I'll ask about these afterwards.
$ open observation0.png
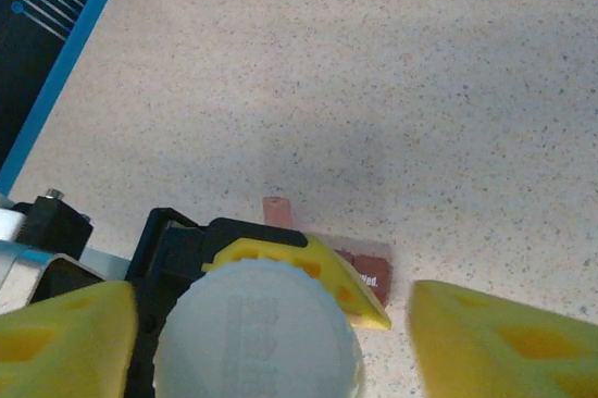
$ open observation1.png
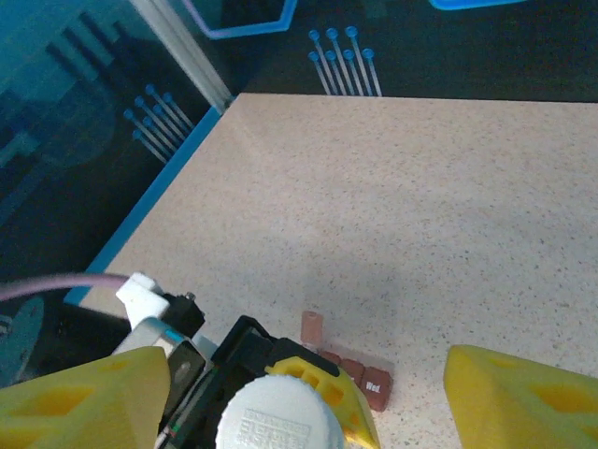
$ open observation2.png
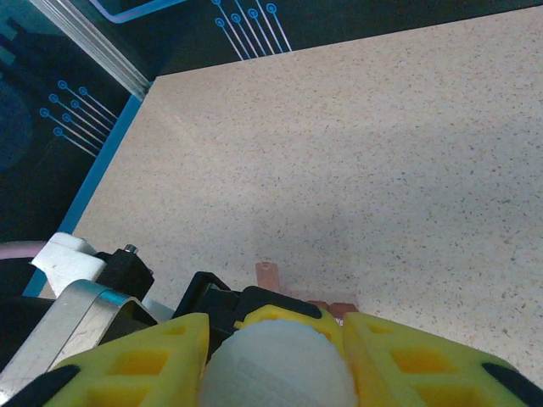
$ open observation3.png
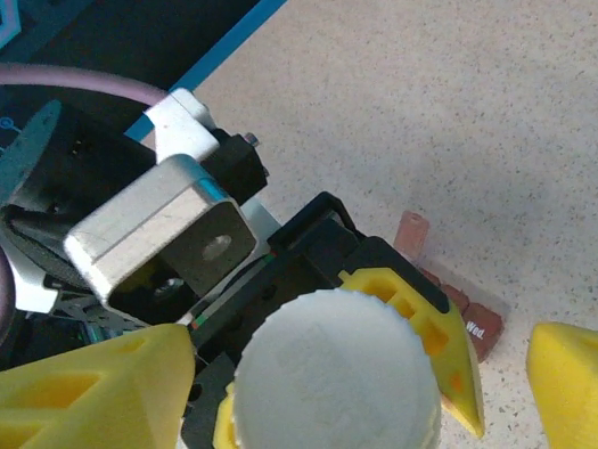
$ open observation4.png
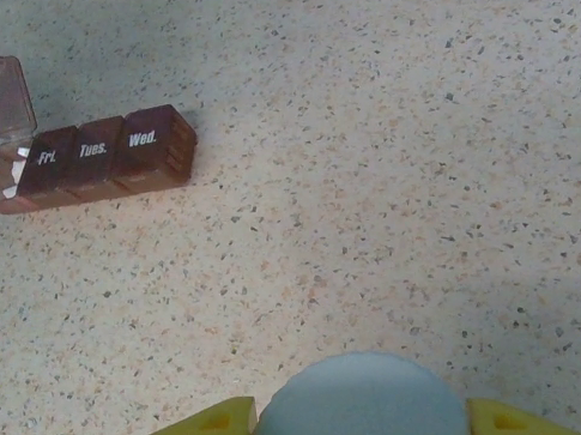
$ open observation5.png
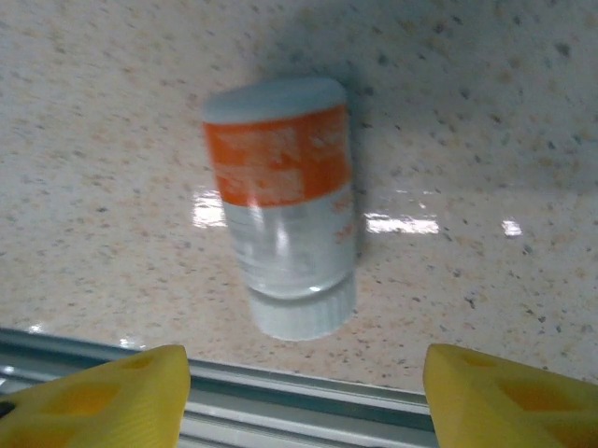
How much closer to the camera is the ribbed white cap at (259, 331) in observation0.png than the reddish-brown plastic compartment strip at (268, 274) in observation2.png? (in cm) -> 29.2 cm
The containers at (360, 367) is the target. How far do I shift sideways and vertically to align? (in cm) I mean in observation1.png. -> right by 6.1 cm; down by 23.4 cm
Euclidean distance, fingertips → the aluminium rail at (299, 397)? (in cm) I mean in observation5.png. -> around 14.0 cm
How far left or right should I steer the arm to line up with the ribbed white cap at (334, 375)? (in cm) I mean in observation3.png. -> left by 0.5 cm
